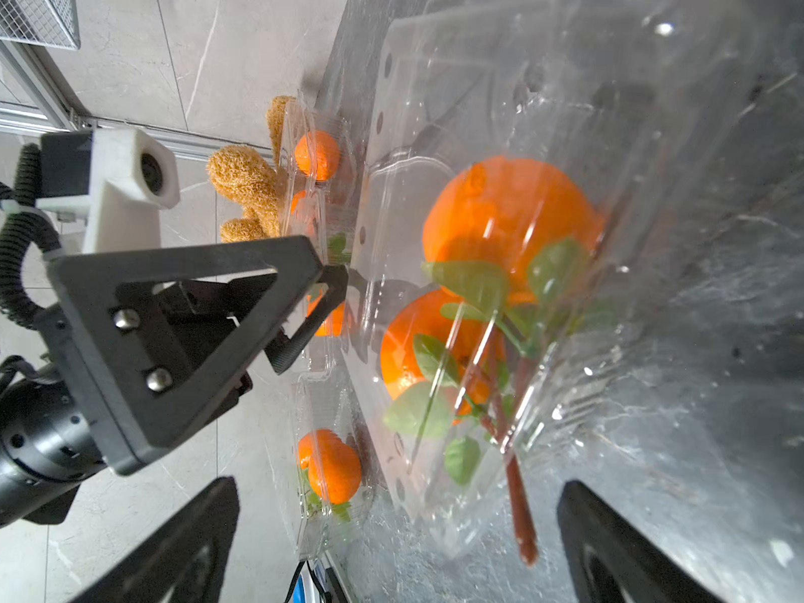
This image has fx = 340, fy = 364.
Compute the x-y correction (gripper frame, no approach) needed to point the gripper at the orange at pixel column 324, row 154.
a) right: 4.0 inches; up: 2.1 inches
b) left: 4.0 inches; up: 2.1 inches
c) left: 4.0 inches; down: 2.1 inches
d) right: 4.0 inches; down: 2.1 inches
b
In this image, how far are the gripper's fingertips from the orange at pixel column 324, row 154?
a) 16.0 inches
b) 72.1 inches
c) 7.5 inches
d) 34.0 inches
a
